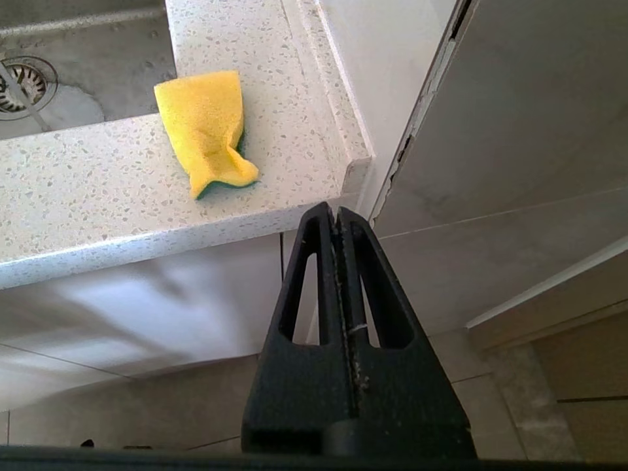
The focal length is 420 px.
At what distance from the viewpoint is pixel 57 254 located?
9.65 inches

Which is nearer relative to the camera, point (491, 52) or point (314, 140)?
point (491, 52)

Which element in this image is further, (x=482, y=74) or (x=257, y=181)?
(x=257, y=181)

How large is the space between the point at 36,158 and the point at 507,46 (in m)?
0.287

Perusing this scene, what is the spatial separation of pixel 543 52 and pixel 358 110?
11.7 cm

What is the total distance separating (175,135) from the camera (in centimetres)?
26.6

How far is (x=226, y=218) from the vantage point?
260mm

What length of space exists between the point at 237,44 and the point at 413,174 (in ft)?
0.578

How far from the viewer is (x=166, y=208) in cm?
26.1

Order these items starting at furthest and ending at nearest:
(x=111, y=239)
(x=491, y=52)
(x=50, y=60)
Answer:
(x=50, y=60), (x=111, y=239), (x=491, y=52)

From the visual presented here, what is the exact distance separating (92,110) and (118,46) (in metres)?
0.128

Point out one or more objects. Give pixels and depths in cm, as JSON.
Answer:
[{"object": "yellow sponge", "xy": [207, 130], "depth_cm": 27.2}]

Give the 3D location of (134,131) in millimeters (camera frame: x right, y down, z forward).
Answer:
(-126, -72, 286)

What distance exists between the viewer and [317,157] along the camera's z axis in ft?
0.911

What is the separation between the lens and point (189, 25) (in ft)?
1.089

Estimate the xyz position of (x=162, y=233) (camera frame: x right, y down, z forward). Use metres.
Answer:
(-0.094, -0.001, 0.255)

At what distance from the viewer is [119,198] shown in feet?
0.861

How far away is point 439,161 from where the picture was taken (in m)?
0.251
